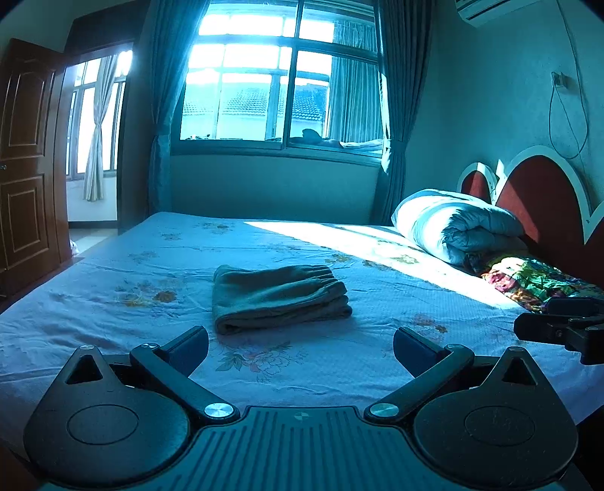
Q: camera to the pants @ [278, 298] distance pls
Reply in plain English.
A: Estimated at 0.603 metres.
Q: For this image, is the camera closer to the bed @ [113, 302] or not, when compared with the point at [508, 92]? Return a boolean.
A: True
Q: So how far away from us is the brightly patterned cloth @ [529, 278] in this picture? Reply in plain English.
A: 0.771 metres from the camera.
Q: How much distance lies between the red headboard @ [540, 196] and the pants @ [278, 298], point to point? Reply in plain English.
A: About 1.343 metres apart.
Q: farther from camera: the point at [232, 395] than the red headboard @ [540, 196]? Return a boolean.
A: False
